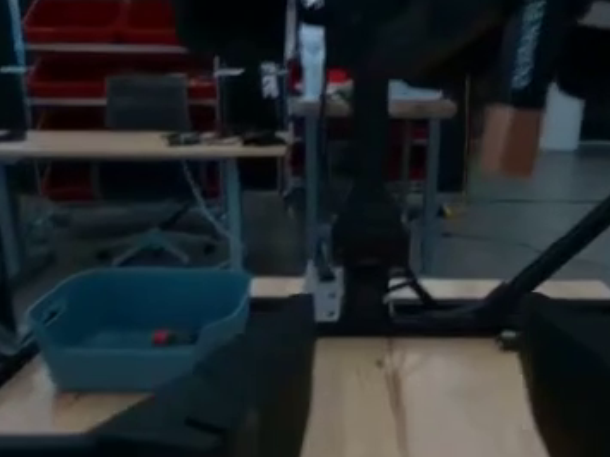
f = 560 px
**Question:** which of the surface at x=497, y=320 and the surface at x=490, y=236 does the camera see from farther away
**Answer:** surface at x=490, y=236

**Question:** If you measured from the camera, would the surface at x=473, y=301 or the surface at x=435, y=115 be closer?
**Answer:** surface at x=473, y=301

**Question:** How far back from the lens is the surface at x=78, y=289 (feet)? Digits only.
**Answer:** 2.1

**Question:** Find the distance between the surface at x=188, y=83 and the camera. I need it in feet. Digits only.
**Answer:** 11.3

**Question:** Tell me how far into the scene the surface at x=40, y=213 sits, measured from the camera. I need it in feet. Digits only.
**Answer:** 11.5

